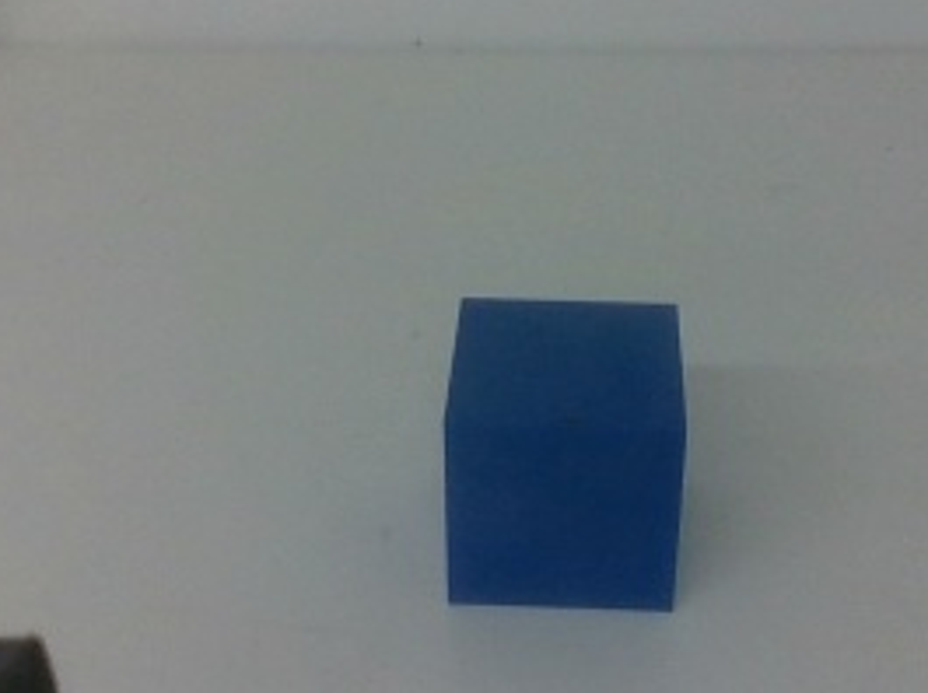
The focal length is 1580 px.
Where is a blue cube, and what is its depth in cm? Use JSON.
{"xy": [562, 428], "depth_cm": 32.4}
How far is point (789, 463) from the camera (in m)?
0.40
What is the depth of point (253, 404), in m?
0.42
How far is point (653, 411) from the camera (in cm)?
32.7
